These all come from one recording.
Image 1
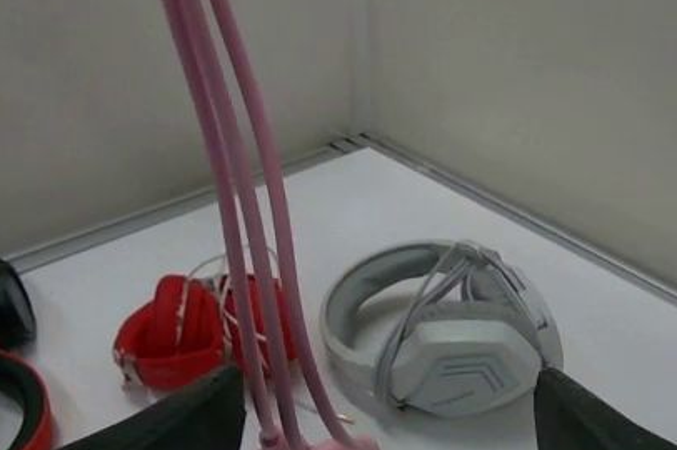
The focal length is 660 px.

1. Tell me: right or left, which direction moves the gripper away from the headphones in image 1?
Left.
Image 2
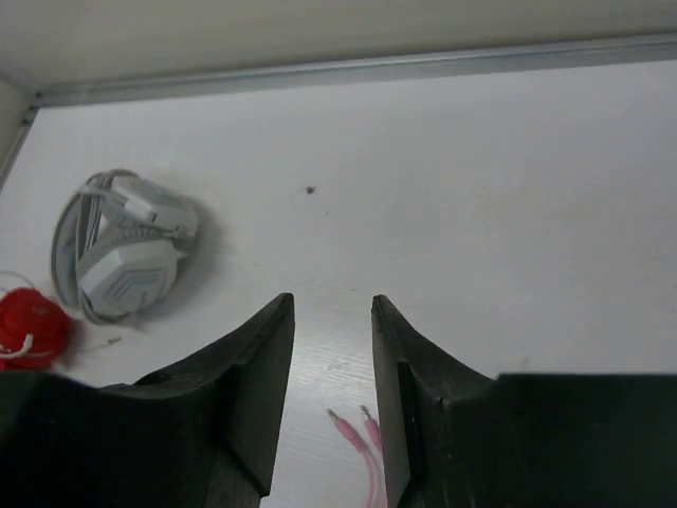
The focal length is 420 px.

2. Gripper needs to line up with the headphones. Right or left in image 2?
Left.
